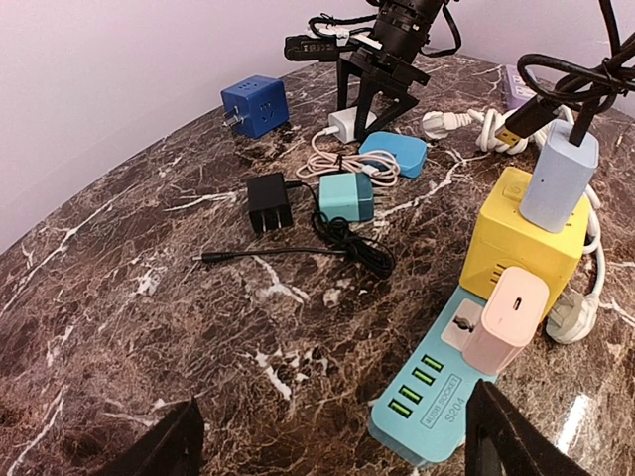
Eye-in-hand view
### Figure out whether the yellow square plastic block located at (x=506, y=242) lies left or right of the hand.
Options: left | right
right

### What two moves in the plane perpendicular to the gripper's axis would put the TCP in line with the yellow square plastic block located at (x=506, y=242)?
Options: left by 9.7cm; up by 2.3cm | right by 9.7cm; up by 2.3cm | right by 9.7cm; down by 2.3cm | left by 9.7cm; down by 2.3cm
right by 9.7cm; up by 2.3cm

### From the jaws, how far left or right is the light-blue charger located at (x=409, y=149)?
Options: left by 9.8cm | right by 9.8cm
right by 9.8cm

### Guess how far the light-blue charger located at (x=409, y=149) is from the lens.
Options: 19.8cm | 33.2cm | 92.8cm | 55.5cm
33.2cm

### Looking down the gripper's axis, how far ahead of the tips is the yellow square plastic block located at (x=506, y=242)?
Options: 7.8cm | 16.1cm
7.8cm

